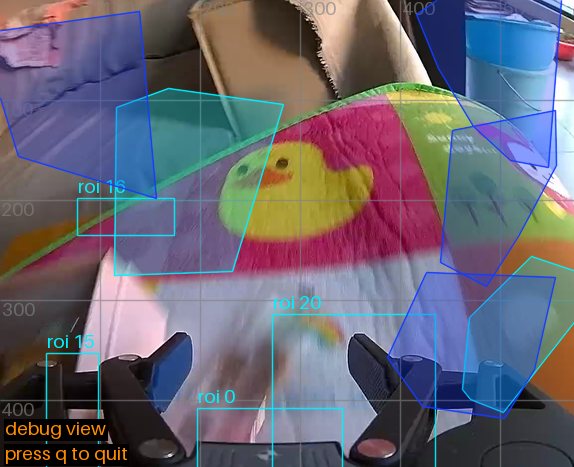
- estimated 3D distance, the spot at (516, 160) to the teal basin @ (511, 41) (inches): 35.4
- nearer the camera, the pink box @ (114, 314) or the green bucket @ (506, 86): pink box
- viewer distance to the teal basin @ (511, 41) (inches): 32.8
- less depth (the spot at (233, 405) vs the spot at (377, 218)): spot at (233, 405)
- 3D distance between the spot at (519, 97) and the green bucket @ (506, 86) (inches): 2.2
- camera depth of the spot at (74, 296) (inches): 7.4
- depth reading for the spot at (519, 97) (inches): 36.7
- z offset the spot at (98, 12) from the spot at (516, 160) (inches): 25.2
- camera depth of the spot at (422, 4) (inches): 30.4
